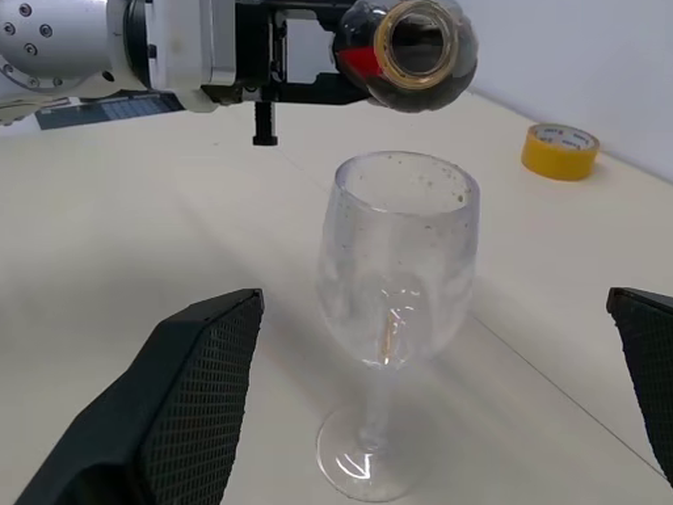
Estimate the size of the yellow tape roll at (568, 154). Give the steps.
Actual size: about 8.0 cm
Edge pixels: (526, 143), (593, 161)
Size in the image = sqrt((593 - 526)^2 + (161 - 143)^2) = 69 px
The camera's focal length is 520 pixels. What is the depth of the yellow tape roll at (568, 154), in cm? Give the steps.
Distance = focal length * actual size / size in the image = 520 * 8.0 / 69 = 60.3 cm
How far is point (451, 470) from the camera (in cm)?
29.7
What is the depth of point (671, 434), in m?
0.082
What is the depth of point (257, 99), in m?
0.268
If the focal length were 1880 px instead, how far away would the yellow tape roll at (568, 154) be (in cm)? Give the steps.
Distance = focal length * actual size / size in the image = 1880 * 8.0 / 69 = 218.0 cm
